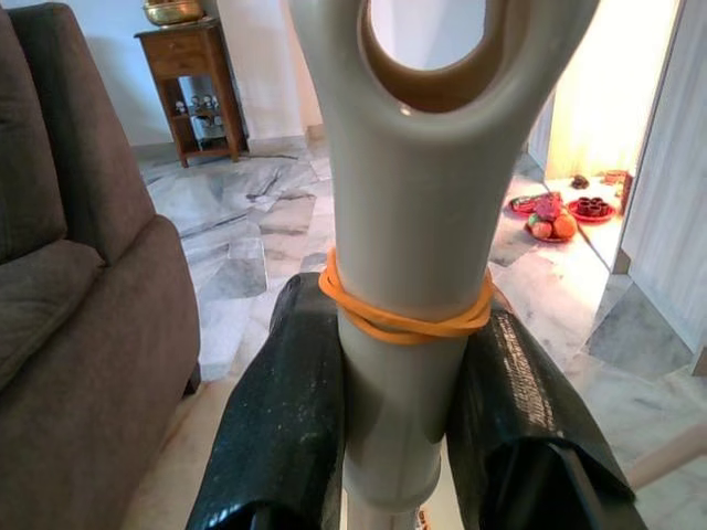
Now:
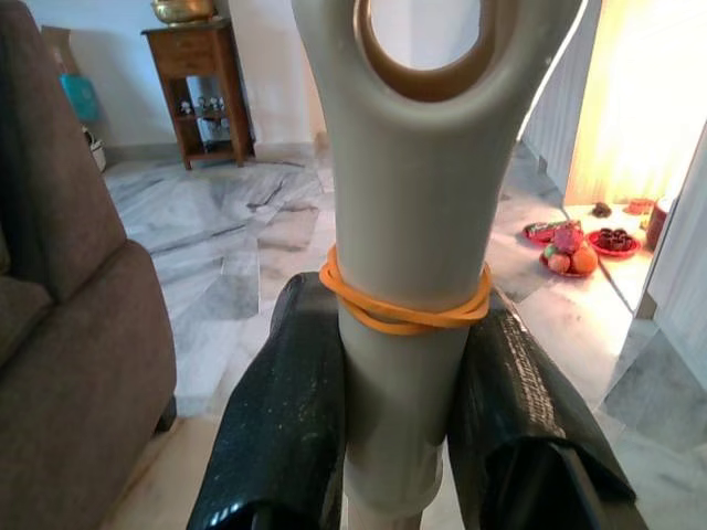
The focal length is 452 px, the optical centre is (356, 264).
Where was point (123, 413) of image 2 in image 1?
[163, 366]
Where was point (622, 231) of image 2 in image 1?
[598, 199]
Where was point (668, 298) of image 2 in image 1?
[638, 252]
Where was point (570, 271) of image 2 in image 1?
[552, 236]
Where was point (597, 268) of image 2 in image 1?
[576, 233]
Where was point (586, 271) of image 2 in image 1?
[566, 235]
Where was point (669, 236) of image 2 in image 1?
[636, 199]
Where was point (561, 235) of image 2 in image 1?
[543, 205]
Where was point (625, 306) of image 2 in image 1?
[603, 264]
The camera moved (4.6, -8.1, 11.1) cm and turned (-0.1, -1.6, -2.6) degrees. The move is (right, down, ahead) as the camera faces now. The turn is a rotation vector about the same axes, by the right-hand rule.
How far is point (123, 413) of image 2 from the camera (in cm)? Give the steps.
Same point in image 1: (163, 366)
Lens distortion: small
Without the rotation = (163, 366) rotated by (0.1, 1.6, 2.6) degrees = (173, 356)
Disparity in y = 356 - 413 = -57 px
Pixels from centre = 356 - 264 = 92 px
Depth = (focal length · move down - pixels from centre · move ahead) / disparity = (452 · (-8.1) - 92 · 11.1) / (-57) = (-3661.2 - 1021.2) / (-57) = -4682.4 / (-57) = 82.1 cm
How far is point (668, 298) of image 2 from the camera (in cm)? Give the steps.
Same point in image 1: (638, 252)
Lens distortion: small
Without the rotation = (638, 252) rotated by (0.1, 1.6, 2.6) degrees = (656, 264)
Disparity in y = 264 - 298 = -34 px
Pixels from centre = 264 - 264 = 0 px
Depth = (focal length · move down - pixels from centre · move ahead) / disparity = (452 · (-8.1) - 0 · 11.1) / (-34) = (-3661.2 - 0) / (-34) = -3661.2 / (-34) = 107.7 cm
